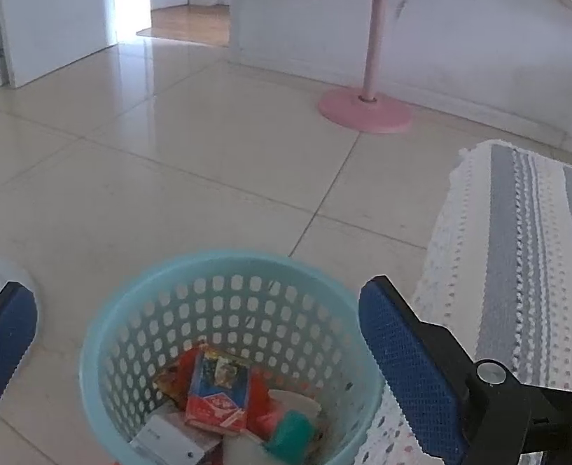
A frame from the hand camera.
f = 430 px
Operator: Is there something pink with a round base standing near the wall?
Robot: Yes, a pink stand.
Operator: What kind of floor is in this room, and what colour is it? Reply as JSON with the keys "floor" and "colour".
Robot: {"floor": "shiny tiles", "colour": "beige"}
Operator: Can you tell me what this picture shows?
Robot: A gripper reaches over a light blue-green perforated basket holding a jumble of small colourful items, beside a grey-and-white striped woven cloth in a tiled room with a pink stand by the wall.
Operator: Depth ordering question: the surface at (75, 103) in front of the basket at (230, 377) relative to the camera? Write 1 for yes and 0 for no.
Robot: 0
